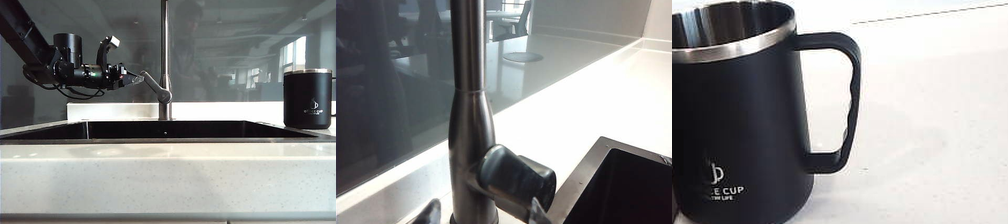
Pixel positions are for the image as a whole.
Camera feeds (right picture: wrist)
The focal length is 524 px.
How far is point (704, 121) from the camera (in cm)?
25.0
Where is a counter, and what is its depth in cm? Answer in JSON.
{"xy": [965, 216], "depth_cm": 27.7}
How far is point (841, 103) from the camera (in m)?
0.419
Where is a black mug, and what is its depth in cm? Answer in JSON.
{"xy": [730, 129], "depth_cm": 25.2}
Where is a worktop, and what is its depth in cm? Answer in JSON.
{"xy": [942, 216], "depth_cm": 27.9}
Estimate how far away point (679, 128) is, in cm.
25.9
